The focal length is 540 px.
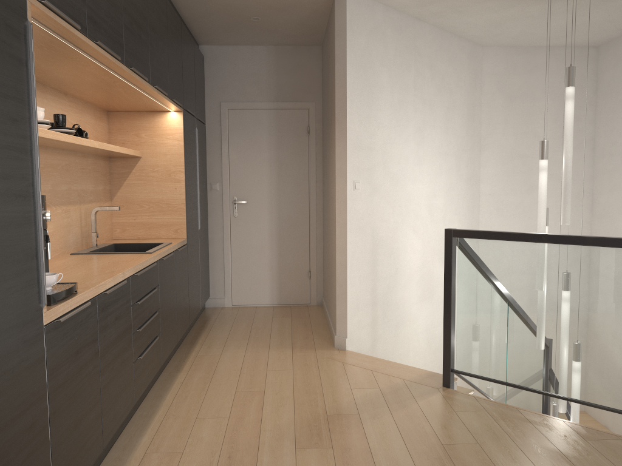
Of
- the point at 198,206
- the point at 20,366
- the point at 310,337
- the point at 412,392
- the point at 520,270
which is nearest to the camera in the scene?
the point at 20,366

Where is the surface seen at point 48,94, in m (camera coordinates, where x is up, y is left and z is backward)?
(0.82, 1.57, -3.21)

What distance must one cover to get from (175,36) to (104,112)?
82 cm

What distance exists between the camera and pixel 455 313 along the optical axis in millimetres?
3422

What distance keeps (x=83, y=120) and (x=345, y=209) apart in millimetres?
1977

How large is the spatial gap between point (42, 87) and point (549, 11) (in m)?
3.91

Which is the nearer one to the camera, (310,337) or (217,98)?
(310,337)

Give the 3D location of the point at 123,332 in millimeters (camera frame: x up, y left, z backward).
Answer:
(-496, 936, -2690)

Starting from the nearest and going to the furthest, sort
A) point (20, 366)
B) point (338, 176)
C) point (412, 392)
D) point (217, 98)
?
1. point (20, 366)
2. point (412, 392)
3. point (338, 176)
4. point (217, 98)

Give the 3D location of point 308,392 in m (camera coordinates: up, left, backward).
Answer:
(-0.98, 0.02, -3.33)

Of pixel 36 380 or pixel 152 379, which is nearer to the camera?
pixel 36 380

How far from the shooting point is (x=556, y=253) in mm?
2900

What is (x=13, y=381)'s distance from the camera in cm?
161

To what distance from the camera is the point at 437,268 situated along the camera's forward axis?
5.13 m

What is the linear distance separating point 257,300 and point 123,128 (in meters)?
2.29

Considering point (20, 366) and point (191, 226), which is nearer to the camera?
point (20, 366)

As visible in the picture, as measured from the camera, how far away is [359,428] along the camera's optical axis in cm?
282

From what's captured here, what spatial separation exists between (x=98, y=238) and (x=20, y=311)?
2.49 m

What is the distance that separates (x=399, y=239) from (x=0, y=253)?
350 centimetres

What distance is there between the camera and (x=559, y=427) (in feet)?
9.25

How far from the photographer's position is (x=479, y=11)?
4466 mm

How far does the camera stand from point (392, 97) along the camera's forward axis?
175 inches

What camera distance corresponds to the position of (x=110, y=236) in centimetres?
432
